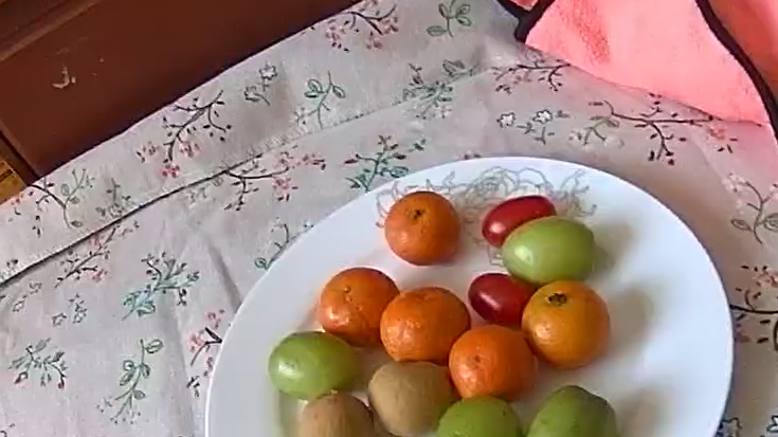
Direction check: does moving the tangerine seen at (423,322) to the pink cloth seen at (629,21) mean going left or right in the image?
right

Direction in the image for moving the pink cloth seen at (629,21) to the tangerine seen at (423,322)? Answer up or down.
down

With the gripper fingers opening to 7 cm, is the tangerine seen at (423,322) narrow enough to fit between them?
yes

